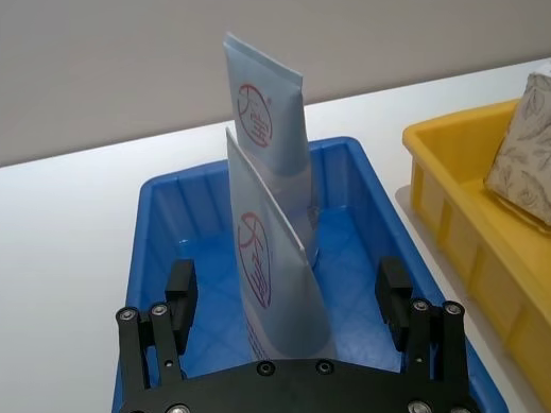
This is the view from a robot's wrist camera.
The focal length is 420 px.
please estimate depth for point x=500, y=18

approximately 51.7 cm

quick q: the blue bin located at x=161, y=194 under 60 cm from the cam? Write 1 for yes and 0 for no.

1

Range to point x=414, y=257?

approximately 25.2 cm

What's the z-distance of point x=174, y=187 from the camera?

approximately 35.3 cm

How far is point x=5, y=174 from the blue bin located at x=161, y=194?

approximately 25.3 cm

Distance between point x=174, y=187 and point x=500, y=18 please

approximately 44.9 cm

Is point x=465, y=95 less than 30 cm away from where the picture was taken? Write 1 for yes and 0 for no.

0

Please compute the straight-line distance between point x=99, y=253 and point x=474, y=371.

approximately 31.8 cm

